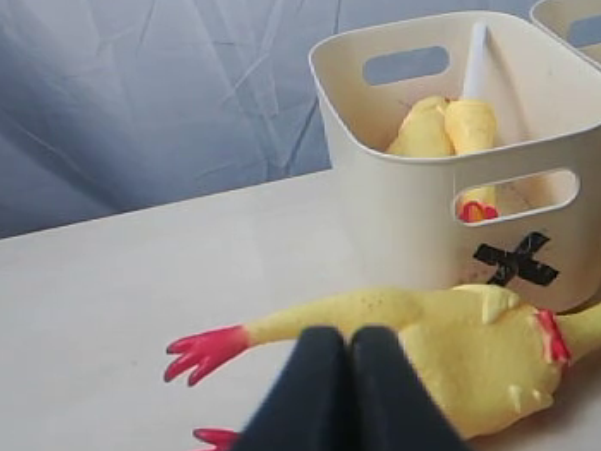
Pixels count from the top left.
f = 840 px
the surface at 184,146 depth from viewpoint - 943 millimeters
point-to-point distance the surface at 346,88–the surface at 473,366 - 297 millimeters
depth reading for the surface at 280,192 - 772 millimeters
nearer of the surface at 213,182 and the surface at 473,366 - The surface at 473,366
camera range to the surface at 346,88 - 693 millimeters
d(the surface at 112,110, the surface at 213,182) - 139 millimeters
